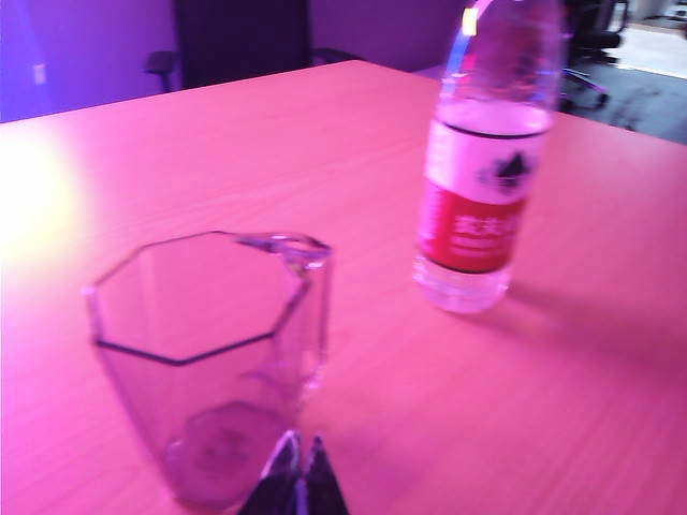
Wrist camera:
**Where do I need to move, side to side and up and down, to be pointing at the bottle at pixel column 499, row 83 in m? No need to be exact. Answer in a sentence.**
Adjust 0.08 m to the right and 0.04 m up.

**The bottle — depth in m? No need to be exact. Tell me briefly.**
0.25 m or so.

